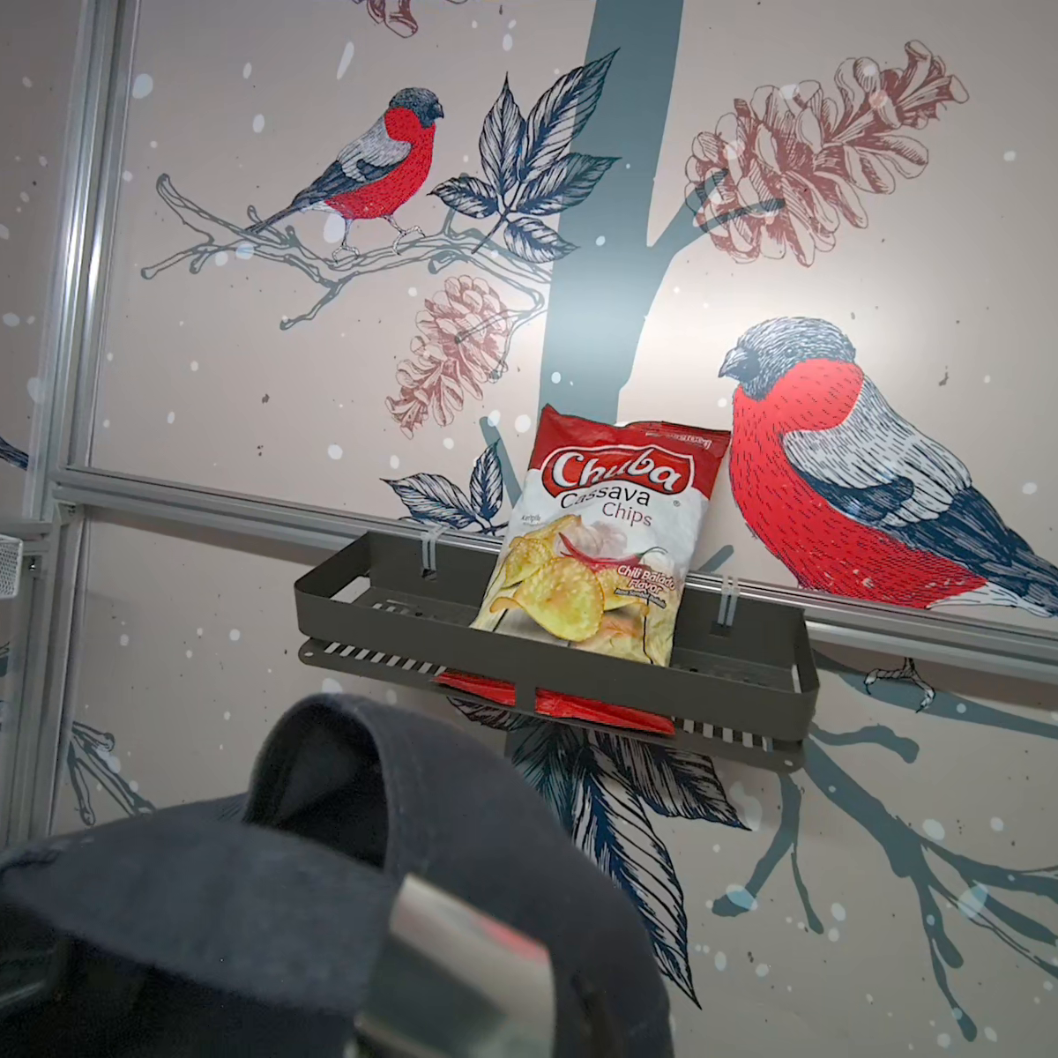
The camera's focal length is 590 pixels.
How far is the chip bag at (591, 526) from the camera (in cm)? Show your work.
Actual size ≈ 16.0 cm
Edge pixels: (515, 506), (691, 554)
Apparent size = √((691 - 515)² + (554 - 506)²) = 182 px
Depth = focal length · actual size / apparent size = 590 · 16.0 / 182 = 51.9 cm
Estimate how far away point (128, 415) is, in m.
0.685
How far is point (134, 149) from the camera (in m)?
0.676
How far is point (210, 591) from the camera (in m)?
0.676
